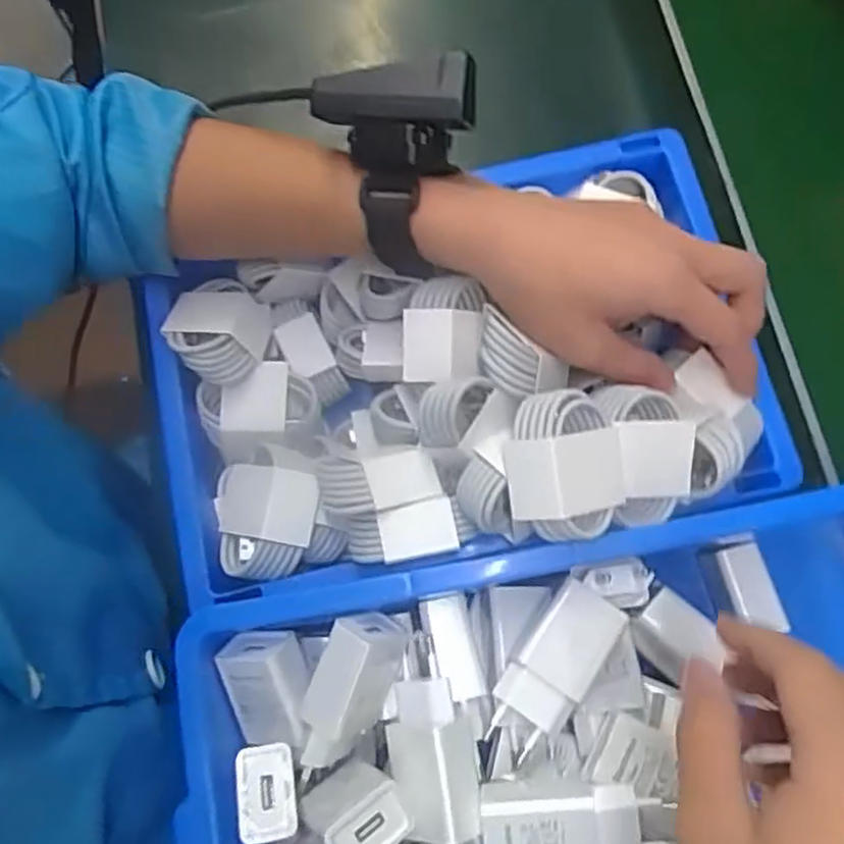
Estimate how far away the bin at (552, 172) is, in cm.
37.6
